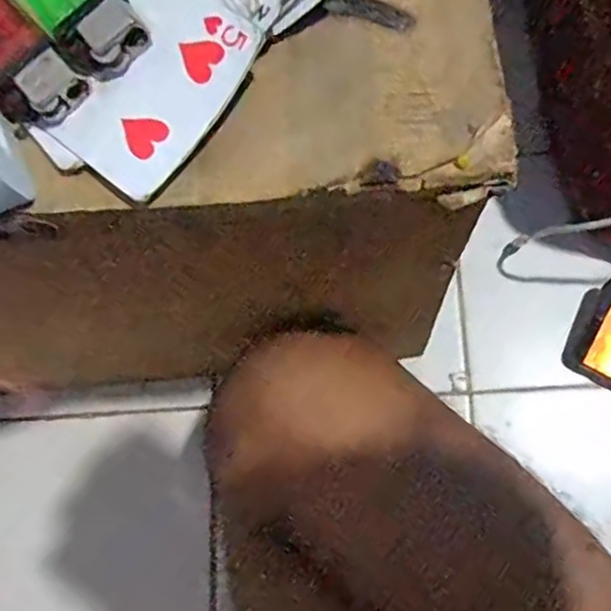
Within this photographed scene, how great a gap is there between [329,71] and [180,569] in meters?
0.440

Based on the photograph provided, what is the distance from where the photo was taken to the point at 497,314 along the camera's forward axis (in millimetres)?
582

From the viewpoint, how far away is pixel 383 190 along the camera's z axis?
0.191 meters

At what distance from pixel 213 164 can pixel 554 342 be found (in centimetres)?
45.8

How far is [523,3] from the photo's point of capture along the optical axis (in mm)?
373

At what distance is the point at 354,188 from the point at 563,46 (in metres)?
0.255

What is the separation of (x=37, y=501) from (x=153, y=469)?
0.092 meters

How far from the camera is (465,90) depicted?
19.3 centimetres

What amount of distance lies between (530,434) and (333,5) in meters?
0.490

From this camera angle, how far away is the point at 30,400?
544 mm

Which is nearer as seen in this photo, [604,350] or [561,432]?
[604,350]

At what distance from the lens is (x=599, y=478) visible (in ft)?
1.902

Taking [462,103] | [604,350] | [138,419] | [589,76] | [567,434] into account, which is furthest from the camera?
[567,434]

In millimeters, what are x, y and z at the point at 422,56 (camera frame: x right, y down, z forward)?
(37, -78, 198)

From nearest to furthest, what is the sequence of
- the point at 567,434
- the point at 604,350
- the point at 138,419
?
1. the point at 604,350
2. the point at 138,419
3. the point at 567,434

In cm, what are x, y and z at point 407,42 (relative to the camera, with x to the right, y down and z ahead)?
(3.2, -8.3, 20.0)

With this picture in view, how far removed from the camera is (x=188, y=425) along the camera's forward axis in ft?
1.750

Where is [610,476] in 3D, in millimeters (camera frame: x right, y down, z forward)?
(284, 159, 580)

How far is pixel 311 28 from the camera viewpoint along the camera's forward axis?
0.674 feet

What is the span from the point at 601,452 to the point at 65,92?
55.6cm

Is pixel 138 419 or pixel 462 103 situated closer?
pixel 462 103

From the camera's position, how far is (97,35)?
0.192 metres

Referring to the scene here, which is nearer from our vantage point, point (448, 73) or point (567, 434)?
point (448, 73)
